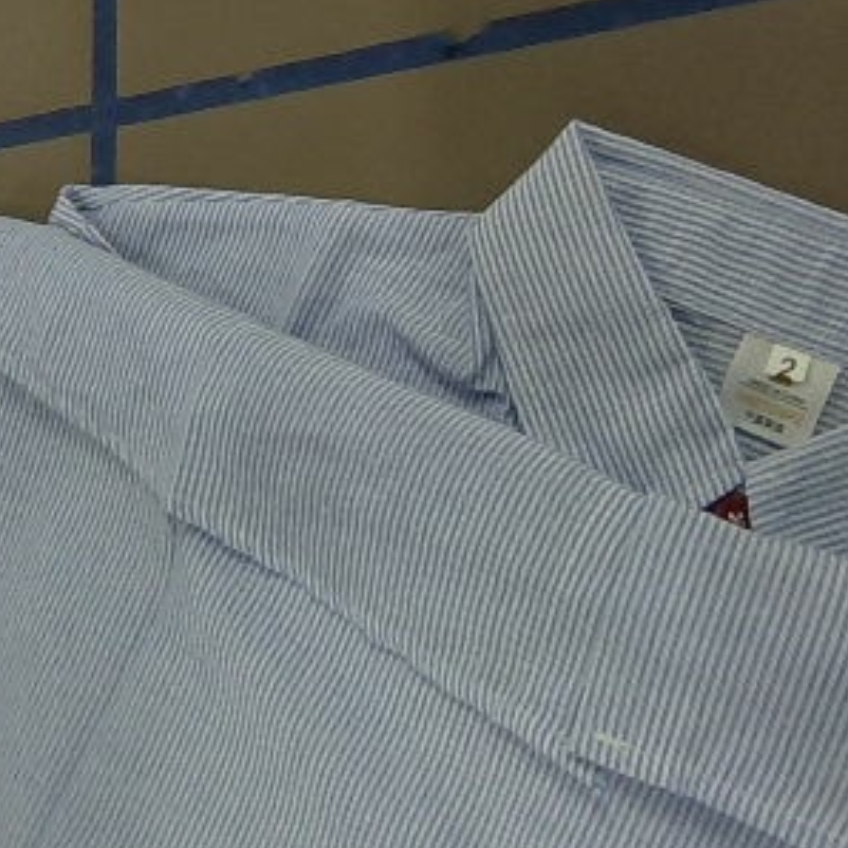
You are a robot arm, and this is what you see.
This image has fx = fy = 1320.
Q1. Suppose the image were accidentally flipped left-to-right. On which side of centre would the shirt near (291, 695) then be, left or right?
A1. Right

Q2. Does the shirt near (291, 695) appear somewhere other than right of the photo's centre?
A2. Yes

